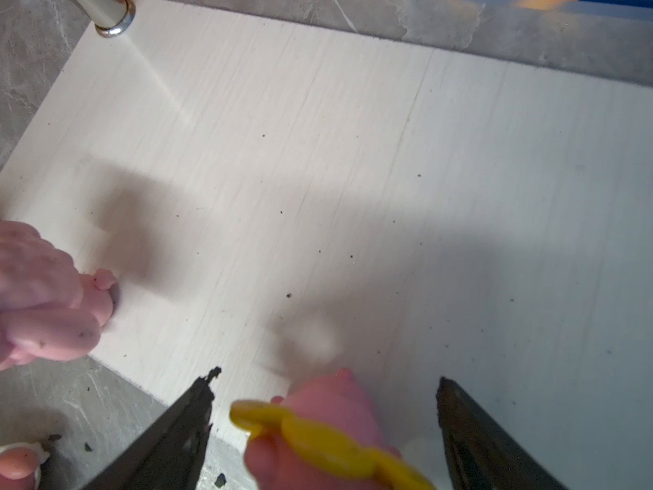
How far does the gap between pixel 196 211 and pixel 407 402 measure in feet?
0.421

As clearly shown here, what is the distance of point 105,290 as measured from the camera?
13.7 cm

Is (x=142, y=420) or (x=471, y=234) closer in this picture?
(x=471, y=234)

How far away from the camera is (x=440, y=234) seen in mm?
120

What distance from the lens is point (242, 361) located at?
0.404 feet

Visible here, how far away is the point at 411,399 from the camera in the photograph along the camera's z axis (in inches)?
4.29

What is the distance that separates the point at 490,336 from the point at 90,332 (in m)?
0.154

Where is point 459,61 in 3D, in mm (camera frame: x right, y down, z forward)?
(66, -85, 135)

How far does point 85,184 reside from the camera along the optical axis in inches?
6.26

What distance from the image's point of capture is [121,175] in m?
0.156

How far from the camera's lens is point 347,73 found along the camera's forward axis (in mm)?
144

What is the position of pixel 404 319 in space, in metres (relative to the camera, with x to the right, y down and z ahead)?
(0.032, 0.029, 0.115)

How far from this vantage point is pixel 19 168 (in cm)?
17.1

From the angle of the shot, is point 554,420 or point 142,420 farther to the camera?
point 142,420

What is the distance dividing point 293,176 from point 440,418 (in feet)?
0.366

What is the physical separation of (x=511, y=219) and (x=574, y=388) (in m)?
0.062

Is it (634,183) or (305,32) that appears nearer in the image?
(634,183)
